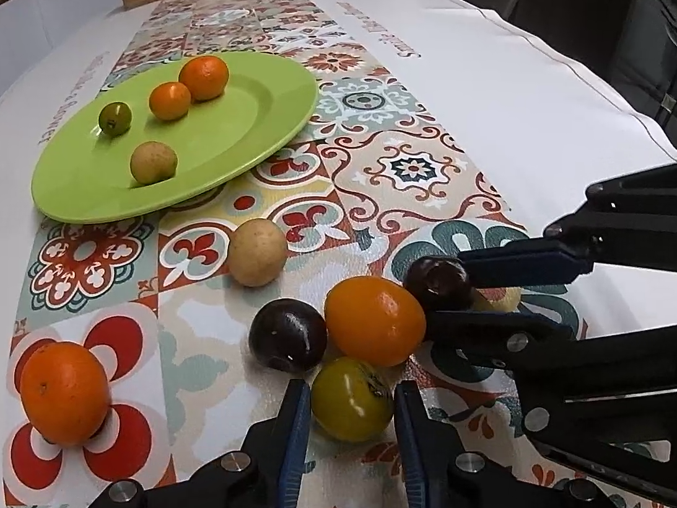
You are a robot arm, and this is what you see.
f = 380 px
> how wide would u say the dark plum is
0.029 metres
> The tan fruit less wide than 0.06 metres?
yes
> From where this photo was taken, how far away is the big orange?
0.130 metres
> the tan fruit vs the white table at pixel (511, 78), which is further away
the white table
> Of the yellow-green tomato and the green plate, which is a longer way from the camera?
the green plate
